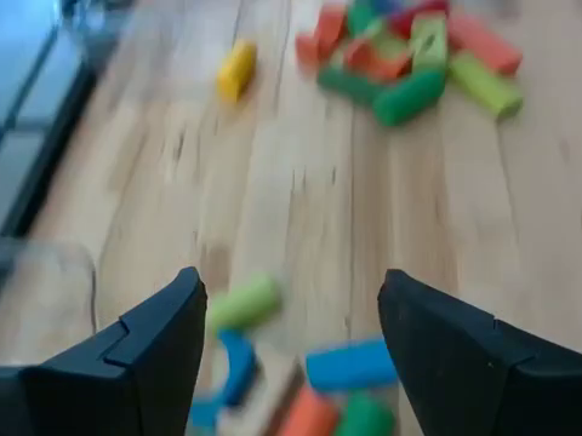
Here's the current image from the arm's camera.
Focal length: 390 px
- Suppose the red rectangular block at (473, 38) is slid to the right in the camera's view while the gripper stays still. Relative to the gripper, is the red rectangular block at (473, 38) moving away from it or toward it?
- away from it
- Which way should the red rectangular block at (473, 38) slide to get closer to the centre of the photo, right or left?
- left
